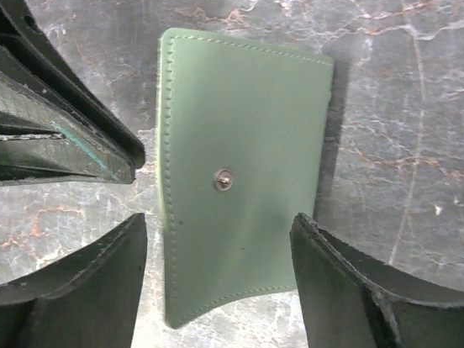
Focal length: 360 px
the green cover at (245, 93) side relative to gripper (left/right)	right
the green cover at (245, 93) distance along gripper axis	0.03m
